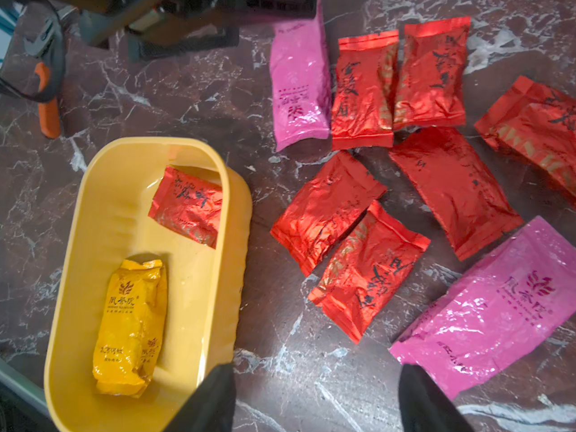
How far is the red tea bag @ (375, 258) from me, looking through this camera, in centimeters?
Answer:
24
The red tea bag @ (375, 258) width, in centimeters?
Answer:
5
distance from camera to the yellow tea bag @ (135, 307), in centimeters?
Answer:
29
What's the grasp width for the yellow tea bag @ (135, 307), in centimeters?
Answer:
6
